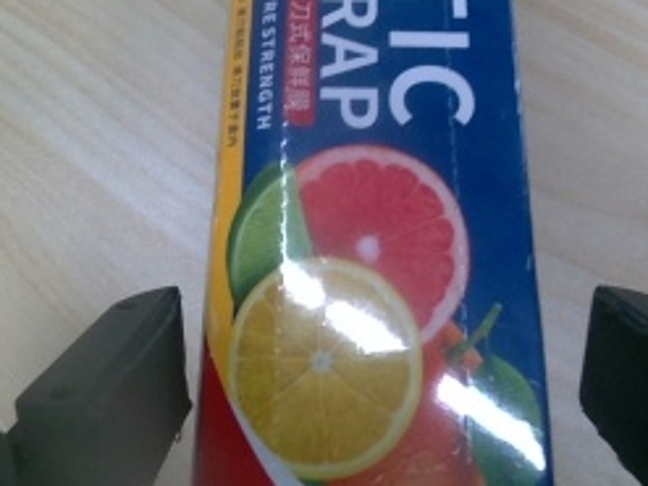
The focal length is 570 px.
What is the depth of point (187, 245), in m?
0.146
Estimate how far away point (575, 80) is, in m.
0.151
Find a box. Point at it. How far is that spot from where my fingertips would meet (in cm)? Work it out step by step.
Where the fingertips would meet: pixel (377, 319), depth ~ 11.2 cm
Box: pixel (373, 468), depth ~ 7.8 cm
Ahead = object depth - fingertip depth = 7.8 - 11.2 = -3.4 cm
Right of the fingertips ~ -0.3 cm
Down from the fingertips ~ 1.9 cm
Distance = sqrt(ahead**2 + right**2 + down**2) = sqrt((-3.4)**2 + (-0.3)**2 + 1.9**2) = 3.9 cm
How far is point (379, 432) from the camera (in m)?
0.080
